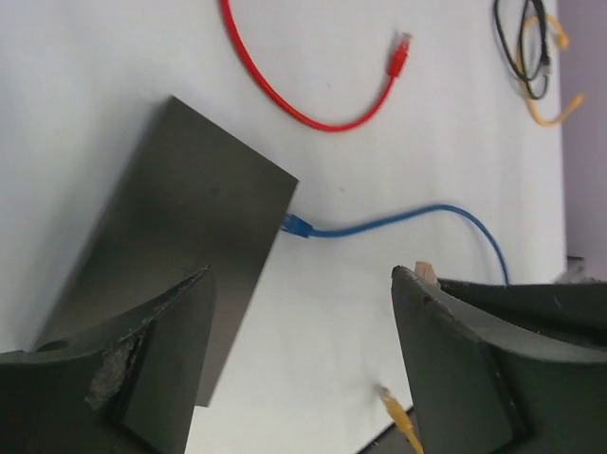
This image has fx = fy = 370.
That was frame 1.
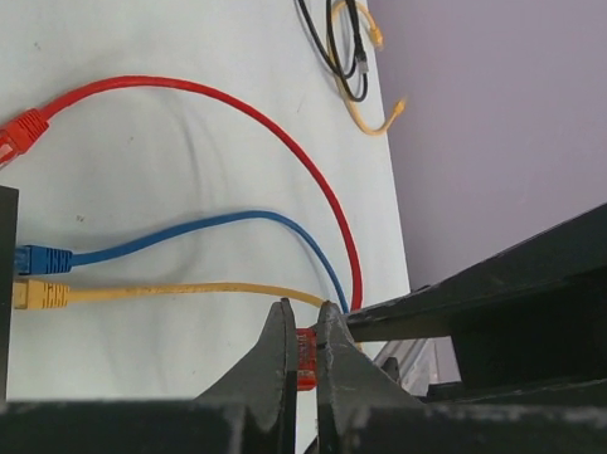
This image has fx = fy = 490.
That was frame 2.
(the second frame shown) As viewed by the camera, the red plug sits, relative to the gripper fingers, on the left.
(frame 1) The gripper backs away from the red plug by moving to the left.
